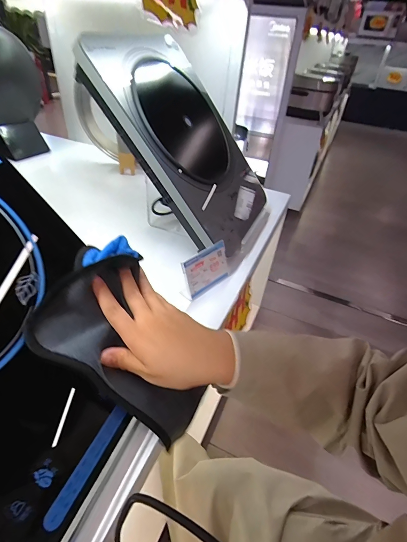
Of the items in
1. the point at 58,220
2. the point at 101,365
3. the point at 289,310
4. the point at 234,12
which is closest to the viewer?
the point at 101,365

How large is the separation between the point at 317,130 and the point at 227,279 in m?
1.270

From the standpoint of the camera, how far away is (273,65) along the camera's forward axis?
1.362 metres

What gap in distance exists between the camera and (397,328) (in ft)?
3.939

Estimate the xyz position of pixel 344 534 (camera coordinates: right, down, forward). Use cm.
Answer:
(17.3, 32.5, 37.3)

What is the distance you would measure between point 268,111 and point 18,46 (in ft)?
3.424

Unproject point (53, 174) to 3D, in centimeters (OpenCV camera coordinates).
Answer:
(-47.7, -30.6, 96.1)

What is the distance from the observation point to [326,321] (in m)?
1.213

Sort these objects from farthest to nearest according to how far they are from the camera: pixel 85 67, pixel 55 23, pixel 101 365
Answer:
pixel 55 23 → pixel 85 67 → pixel 101 365

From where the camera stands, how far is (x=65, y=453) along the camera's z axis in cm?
51.5

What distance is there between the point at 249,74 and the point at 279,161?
0.426m

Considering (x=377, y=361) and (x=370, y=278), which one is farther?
(x=370, y=278)

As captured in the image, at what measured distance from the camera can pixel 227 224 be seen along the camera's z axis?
567 millimetres

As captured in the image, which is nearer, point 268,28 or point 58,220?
point 58,220

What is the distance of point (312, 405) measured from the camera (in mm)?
329

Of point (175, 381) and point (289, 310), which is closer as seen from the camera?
point (175, 381)

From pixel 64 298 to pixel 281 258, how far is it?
131.2cm

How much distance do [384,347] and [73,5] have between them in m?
1.549

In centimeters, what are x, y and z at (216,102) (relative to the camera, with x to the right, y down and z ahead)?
(3.3, -44.7, 80.3)

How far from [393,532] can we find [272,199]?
25.35 inches

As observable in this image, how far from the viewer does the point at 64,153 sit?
0.965 meters

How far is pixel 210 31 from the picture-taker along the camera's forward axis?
71.8 centimetres

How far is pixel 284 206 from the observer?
0.819 m
